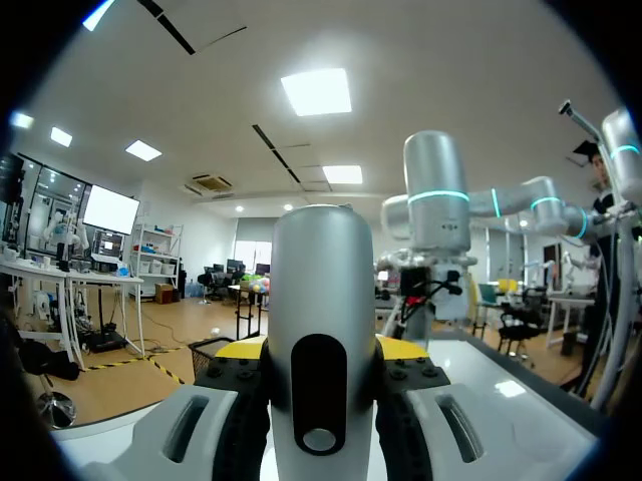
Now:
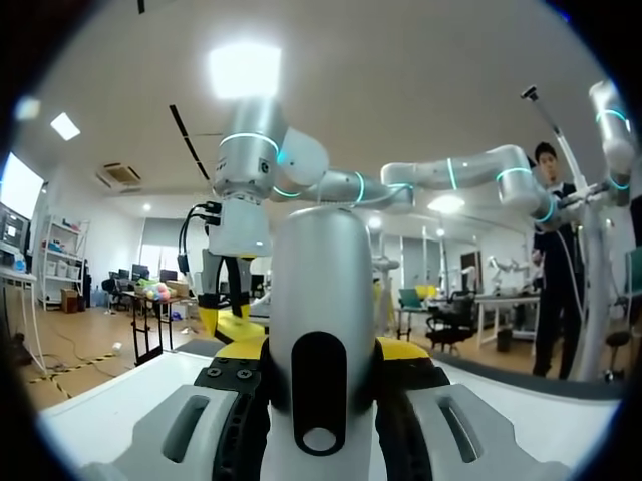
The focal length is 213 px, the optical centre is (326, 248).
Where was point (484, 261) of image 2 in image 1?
[562, 255]
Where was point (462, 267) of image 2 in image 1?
[544, 260]
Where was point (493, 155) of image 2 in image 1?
[527, 187]
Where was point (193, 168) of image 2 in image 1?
[283, 174]
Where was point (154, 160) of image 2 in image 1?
[245, 170]
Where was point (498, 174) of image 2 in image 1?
[531, 203]
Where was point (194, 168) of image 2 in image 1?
[284, 174]
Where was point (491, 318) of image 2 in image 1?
[562, 318]
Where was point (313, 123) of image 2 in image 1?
[391, 129]
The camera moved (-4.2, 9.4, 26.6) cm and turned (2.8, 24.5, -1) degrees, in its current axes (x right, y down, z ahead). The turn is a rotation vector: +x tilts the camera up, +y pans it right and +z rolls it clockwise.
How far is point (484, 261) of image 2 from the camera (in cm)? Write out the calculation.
Same point in image 1: (562, 255)
Lens distortion: too large to triangulate
Estimated depth: about 442.7 cm
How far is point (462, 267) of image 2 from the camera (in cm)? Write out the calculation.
Same point in image 1: (544, 260)
Lens distortion: too large to triangulate
Estimated depth: about 478.1 cm
